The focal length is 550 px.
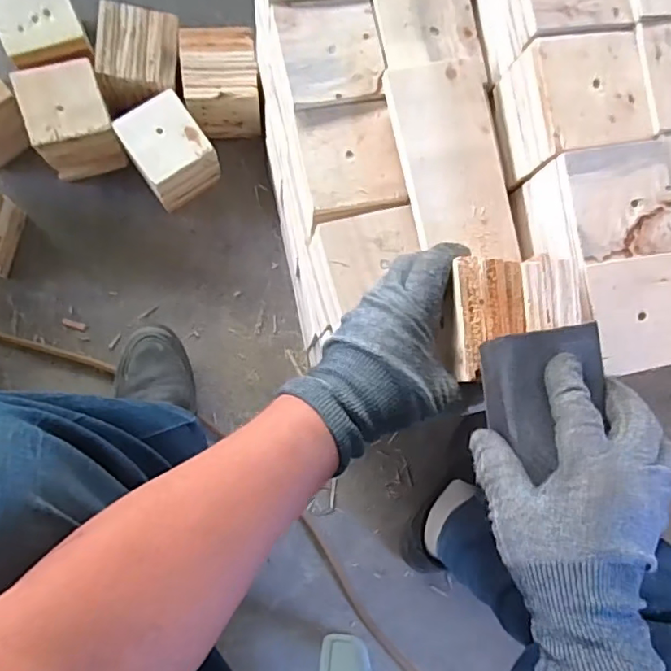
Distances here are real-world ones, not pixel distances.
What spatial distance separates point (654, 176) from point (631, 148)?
2.9cm

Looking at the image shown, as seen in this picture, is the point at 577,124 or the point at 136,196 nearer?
the point at 577,124

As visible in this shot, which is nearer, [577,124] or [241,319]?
[577,124]

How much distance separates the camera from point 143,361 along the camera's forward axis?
70.3 centimetres

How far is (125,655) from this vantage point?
23.2 cm

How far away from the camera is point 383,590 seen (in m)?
0.744

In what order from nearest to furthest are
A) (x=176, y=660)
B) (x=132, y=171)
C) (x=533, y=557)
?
1. (x=176, y=660)
2. (x=533, y=557)
3. (x=132, y=171)

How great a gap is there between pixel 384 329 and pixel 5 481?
23.9cm

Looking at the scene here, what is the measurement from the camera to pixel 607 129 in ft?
1.503

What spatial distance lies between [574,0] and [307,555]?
27.08 inches

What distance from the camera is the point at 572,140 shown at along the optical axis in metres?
0.452

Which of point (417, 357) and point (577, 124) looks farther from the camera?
point (577, 124)

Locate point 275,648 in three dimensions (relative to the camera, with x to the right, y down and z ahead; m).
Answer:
(-0.084, 0.443, 0.722)

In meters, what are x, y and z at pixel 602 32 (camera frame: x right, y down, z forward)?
(0.220, -0.245, 0.473)

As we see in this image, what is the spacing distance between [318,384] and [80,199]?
0.590 meters

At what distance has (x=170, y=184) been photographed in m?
0.725

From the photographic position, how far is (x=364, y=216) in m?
0.498

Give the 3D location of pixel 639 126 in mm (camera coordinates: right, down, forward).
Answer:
(251, -168, 462)

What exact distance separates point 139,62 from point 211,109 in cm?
9.8

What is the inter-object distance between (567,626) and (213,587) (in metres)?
0.197

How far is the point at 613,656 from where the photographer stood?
0.271 meters

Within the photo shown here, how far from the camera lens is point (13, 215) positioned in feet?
2.471

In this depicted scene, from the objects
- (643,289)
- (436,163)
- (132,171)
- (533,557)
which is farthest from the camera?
(132,171)
